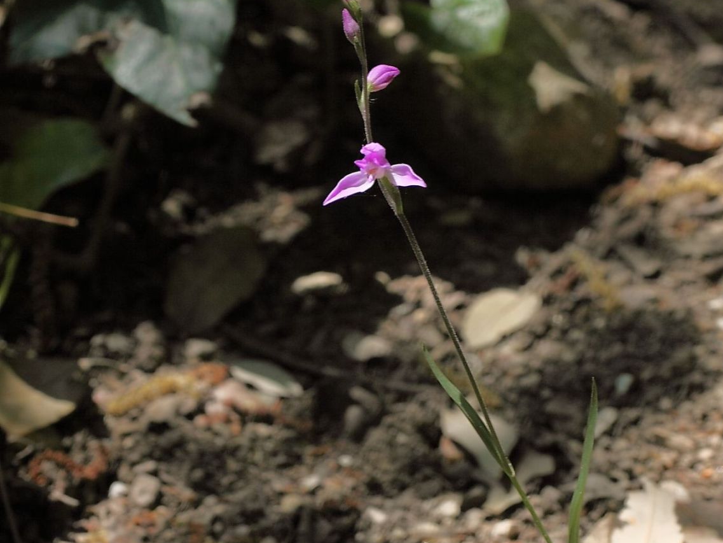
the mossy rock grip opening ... 0.110 metres
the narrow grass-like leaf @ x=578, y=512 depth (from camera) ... 0.527 metres
